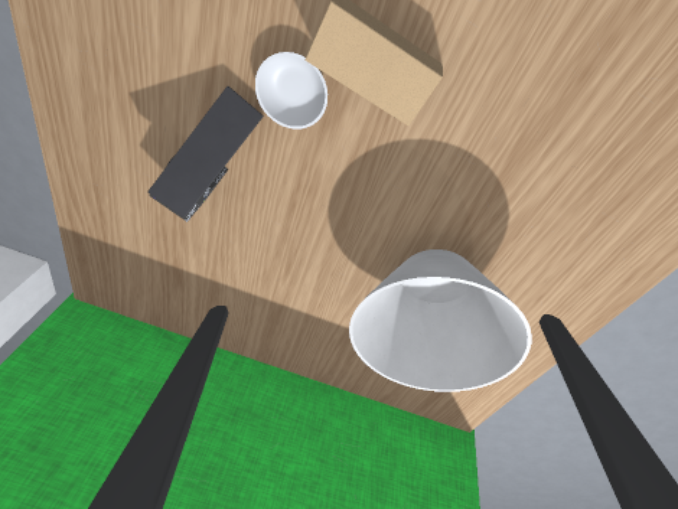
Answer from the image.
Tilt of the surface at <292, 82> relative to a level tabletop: 0°
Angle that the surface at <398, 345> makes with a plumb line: 26°
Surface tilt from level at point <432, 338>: 64°
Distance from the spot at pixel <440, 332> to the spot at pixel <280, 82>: 40 centimetres
